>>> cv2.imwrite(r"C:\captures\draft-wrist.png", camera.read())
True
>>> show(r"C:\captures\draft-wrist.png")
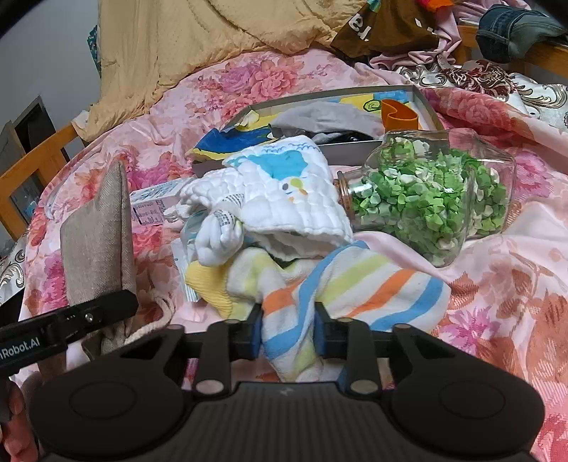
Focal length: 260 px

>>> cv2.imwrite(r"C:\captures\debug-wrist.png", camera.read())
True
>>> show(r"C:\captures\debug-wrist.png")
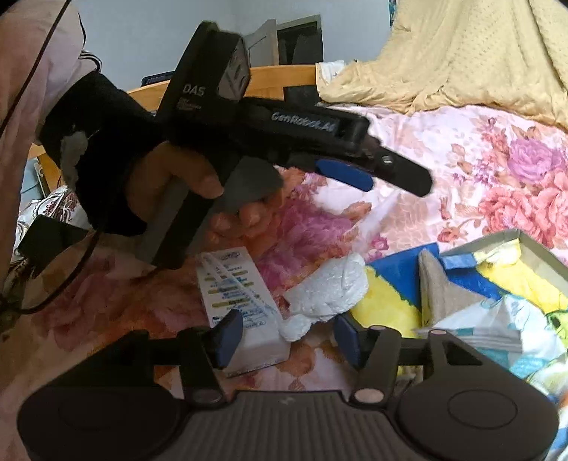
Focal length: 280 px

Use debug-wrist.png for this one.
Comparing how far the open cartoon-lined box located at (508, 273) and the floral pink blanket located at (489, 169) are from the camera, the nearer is the open cartoon-lined box.
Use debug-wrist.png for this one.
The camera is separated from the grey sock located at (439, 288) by 18 centimetres.
